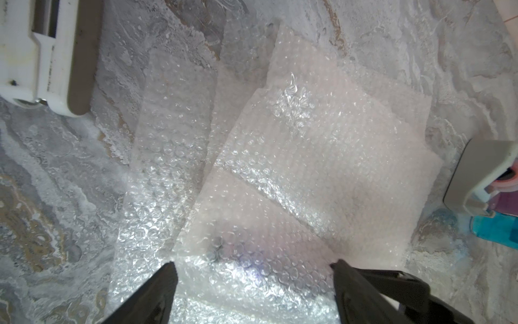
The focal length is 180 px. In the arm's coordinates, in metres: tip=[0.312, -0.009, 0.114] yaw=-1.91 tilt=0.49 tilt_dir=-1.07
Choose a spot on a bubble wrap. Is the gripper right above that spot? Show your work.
Bubble wrap: at (171, 136)
Spot straight below the gripper: (222, 207)
Error right in the image ≈ -0.044 m
Error up in the image ≈ 0.068 m
Image right, in the arm's axes = (cos(yaw), sin(yaw)) = (cos(-1.91), sin(-1.91)) = (-0.333, -0.943)
Image up, in the arm's axes = (-sin(yaw), cos(yaw)) = (0.943, -0.333)
Move = error right × image right + error up × image up = -0.044 × (-0.333, -0.943) + 0.068 × (0.943, -0.333) = (0.079, 0.019) m
Target = tip + move = (0.312, -0.009) + (0.079, 0.019) = (0.391, 0.010) m
Distance to move = √(0.079² + 0.019²) = 0.081 m
Lined up (within 0.02 m)? 0.081 ≥ 0.02, so no
